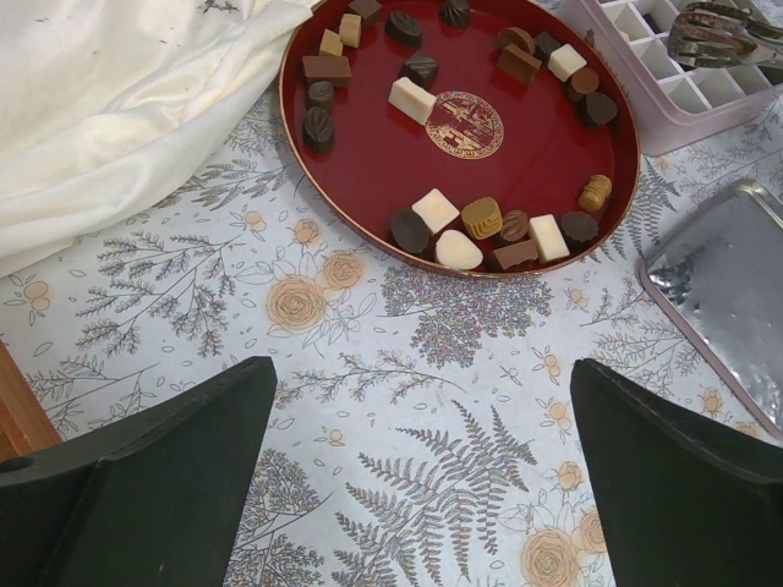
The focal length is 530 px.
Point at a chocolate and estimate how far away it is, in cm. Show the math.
Position in the image: (318, 127)
Endpoints: (318, 108), (318, 153)
Size in pixels = 153 − 108 = 45 px
Actual size ≈ 3.5 cm
Distance from the camera = focal length × actual size ÷ size in pixels = 530 × 3.5 ÷ 45 = 41.2 cm
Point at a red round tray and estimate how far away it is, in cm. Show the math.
Position in the image: (387, 164)
Endpoints: (289, 138), (636, 138)
Size in pixels = 636 − 289 = 347 px
Actual size ≈ 29.4 cm
Distance from the camera = focal length × actual size ÷ size in pixels = 530 × 29.4 ÷ 347 = 44.9 cm
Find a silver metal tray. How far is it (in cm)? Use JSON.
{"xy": [765, 302], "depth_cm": 45.1}
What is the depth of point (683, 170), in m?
0.491
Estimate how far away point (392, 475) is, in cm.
33.1
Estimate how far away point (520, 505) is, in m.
0.343
